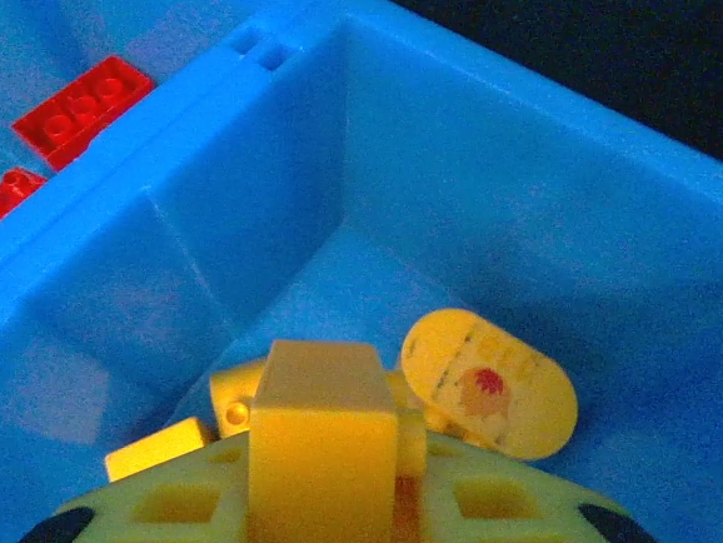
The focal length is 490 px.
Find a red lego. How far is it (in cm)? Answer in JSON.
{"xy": [60, 129], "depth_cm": 24.0}
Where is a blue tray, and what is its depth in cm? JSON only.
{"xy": [345, 173], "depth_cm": 19.1}
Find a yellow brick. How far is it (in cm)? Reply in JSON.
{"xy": [188, 436], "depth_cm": 16.2}
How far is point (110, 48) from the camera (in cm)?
23.7
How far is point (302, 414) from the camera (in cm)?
6.1
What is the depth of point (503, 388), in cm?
16.7
